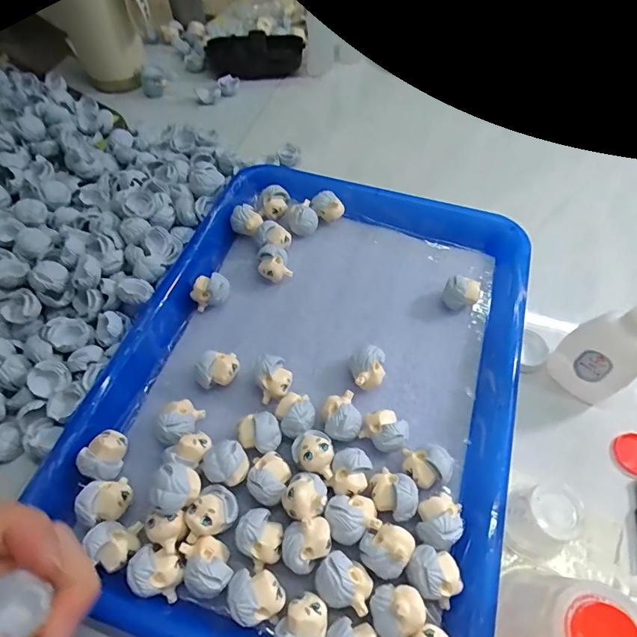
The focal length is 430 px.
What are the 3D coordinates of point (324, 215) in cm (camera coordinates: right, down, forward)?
(0.5, -8.6, 36.0)

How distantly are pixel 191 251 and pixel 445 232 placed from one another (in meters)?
0.208

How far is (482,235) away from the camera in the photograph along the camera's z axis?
35.3cm

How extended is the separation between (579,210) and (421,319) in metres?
0.193

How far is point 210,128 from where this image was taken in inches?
17.40

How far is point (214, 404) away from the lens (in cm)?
28.6

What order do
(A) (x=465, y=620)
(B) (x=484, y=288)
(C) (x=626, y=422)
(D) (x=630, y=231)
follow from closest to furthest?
(A) (x=465, y=620) → (C) (x=626, y=422) → (B) (x=484, y=288) → (D) (x=630, y=231)

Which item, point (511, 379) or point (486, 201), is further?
point (486, 201)

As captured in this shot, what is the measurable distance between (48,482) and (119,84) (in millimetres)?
451

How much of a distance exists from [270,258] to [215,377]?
0.335 ft

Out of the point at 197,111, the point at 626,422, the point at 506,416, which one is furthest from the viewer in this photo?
the point at 197,111

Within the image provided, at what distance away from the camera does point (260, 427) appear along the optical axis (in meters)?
0.250

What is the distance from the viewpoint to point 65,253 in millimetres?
310

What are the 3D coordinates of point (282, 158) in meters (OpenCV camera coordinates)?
(-0.034, -0.154, 0.416)

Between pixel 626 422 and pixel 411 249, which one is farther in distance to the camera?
pixel 411 249

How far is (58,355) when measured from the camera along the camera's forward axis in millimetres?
288

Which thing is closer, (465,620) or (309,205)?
(465,620)

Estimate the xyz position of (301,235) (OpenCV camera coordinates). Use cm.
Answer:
(-1.4, -7.0, 36.4)

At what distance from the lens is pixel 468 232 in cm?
35.8

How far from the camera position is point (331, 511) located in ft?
0.759

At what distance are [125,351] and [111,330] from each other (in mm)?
26

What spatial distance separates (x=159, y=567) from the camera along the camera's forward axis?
0.218m

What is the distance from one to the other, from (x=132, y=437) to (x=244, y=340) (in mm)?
94
